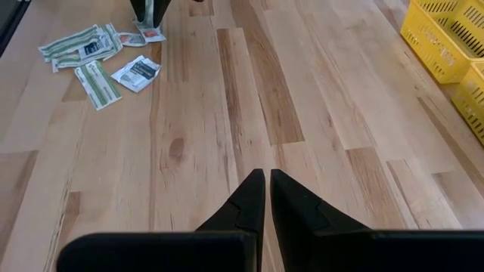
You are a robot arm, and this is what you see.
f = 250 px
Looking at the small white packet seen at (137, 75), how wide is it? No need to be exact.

About 5 cm

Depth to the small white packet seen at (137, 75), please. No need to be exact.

About 34 cm

